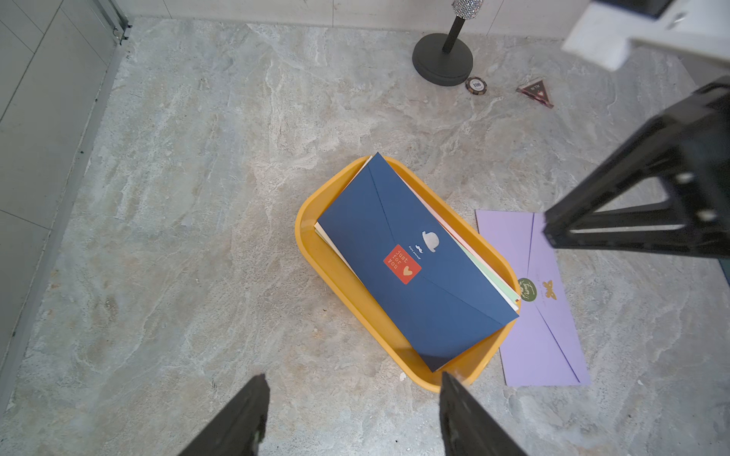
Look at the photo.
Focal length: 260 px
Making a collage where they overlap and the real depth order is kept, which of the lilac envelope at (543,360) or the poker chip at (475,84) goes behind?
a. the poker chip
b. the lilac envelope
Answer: a.
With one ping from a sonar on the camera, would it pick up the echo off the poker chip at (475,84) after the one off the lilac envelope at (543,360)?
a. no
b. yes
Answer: b.
